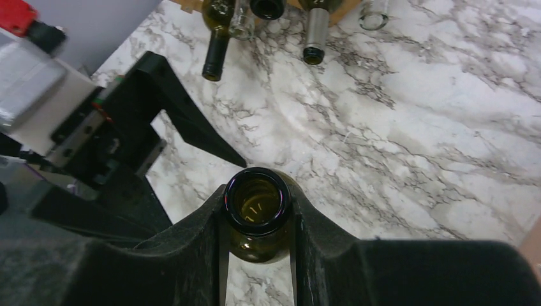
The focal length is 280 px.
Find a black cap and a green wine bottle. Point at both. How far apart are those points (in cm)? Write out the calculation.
Black cap: pixel (312, 53), depth ≈ 35.2 cm
Green wine bottle: pixel (258, 197), depth ≈ 12.0 cm
Offset in the image plane ≈ 15.8 cm
Depth offset = 35.2 − 12.0 = 23.2 cm
Straight-line distance = √(offset in the image plane² + depth offset²) = √(15.8² + 23.2²) = 28.1 cm
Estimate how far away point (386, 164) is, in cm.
37.1
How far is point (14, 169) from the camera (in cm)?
65.6
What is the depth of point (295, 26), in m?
0.48
